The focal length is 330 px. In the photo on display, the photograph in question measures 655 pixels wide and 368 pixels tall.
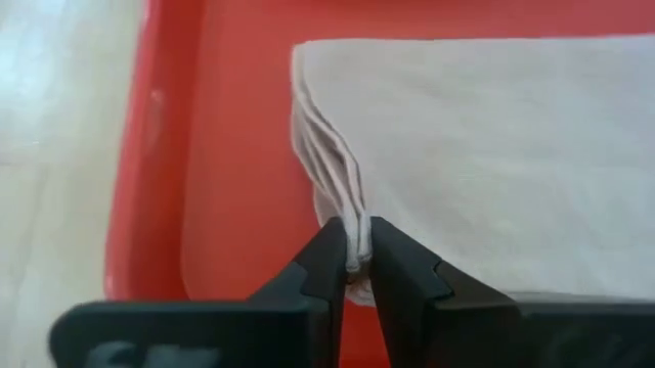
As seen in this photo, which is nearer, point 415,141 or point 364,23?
point 415,141

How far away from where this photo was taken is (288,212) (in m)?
0.146

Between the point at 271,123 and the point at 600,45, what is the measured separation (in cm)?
15.7

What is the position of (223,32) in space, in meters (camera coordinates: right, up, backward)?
(-0.055, 0.081, -0.177)

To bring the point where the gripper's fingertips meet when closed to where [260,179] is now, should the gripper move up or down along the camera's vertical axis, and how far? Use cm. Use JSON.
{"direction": "up", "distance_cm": 2.0}

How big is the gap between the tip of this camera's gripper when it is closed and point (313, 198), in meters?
0.043

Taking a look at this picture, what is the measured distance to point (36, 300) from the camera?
147 mm

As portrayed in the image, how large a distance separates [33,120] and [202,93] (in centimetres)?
9.4

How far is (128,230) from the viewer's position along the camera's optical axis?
0.406ft

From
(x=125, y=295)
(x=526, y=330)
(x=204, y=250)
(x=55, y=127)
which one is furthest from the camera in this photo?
(x=55, y=127)

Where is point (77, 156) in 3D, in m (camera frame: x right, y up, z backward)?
(-0.126, 0.013, -0.165)

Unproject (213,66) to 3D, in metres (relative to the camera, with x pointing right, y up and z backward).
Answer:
(-0.059, 0.060, -0.170)

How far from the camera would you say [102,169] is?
0.161m

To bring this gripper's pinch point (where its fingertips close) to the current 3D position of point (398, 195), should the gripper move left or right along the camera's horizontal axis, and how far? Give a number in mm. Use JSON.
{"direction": "right", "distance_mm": 19}

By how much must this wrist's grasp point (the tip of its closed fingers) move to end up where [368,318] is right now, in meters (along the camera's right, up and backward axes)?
(0.006, -0.036, -0.022)

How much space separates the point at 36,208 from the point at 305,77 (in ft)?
0.477

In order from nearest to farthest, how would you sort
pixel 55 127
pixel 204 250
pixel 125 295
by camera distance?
1. pixel 125 295
2. pixel 204 250
3. pixel 55 127

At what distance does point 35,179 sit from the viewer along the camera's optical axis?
0.163 metres

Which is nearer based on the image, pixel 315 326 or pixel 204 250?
pixel 315 326

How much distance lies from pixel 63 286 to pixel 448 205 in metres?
0.174

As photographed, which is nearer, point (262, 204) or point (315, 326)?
point (315, 326)

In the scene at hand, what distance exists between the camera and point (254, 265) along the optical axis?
0.140m

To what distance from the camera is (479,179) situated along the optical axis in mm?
139

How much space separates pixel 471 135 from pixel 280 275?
0.112 meters

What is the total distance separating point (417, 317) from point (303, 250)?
0.097ft

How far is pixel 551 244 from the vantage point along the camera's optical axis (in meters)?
0.131

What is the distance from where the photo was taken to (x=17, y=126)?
0.566 feet
